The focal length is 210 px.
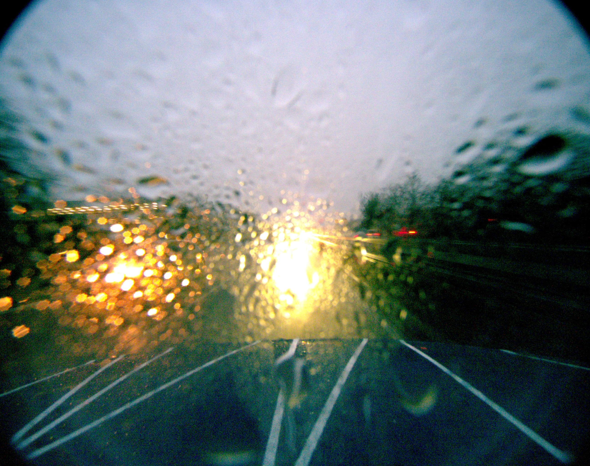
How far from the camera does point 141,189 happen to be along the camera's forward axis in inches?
1097

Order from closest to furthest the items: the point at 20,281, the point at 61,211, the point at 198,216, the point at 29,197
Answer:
the point at 20,281, the point at 29,197, the point at 61,211, the point at 198,216

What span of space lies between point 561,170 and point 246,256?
25.3 m

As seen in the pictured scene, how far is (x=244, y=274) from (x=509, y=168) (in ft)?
98.5

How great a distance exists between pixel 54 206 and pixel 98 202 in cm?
440

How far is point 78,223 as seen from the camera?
17.7 metres

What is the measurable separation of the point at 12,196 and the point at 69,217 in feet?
14.8

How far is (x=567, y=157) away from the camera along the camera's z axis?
1517 cm

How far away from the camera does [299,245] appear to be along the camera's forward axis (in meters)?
17.6

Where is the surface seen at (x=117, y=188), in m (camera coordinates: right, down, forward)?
(-19.10, -4.97, 22.09)

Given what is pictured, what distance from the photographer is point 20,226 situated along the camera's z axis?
42.5ft

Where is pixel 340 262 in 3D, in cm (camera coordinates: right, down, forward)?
(224, 140, 1053)

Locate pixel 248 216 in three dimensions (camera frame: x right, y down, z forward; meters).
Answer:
(-17.81, -6.92, 76.77)

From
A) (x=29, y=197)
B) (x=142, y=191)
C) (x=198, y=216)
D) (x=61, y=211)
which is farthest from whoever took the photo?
(x=198, y=216)

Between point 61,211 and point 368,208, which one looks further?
point 368,208

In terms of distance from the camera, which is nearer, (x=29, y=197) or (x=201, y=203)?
(x=29, y=197)

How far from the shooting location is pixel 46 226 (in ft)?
54.4

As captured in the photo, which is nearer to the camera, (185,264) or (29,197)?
(185,264)

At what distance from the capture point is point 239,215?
64610 mm

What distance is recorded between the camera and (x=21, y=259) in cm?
1244

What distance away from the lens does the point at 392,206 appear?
154 feet

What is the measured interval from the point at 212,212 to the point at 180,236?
14.0m

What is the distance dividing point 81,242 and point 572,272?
26236mm
